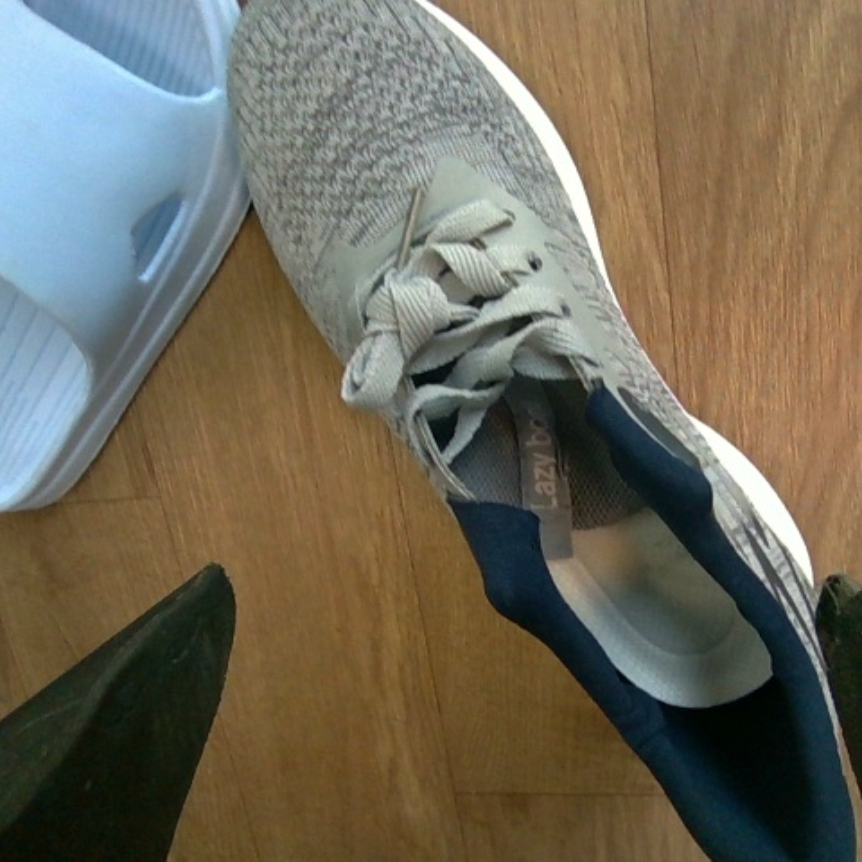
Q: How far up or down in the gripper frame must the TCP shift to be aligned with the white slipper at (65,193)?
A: up: 2.7 cm
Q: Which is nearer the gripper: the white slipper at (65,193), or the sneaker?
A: the sneaker
